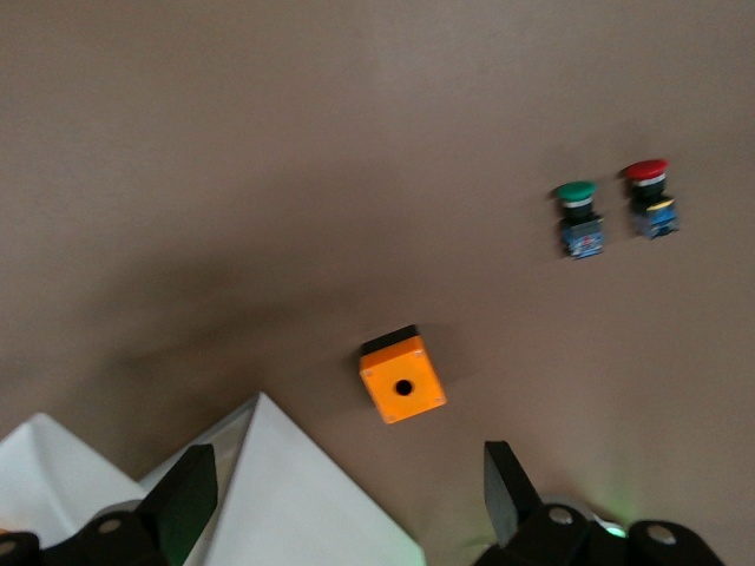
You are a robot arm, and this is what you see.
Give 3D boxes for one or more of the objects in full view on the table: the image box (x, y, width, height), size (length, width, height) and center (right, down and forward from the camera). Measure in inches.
green push button: [558, 180, 39, 23], [1.4, 0.6, 1.2], [8.2, -3.9, 19.0] in
orange box: [360, 325, 86, 98], [3.2, 3.0, 2.5], [1.1, 4.0, 21.1] in

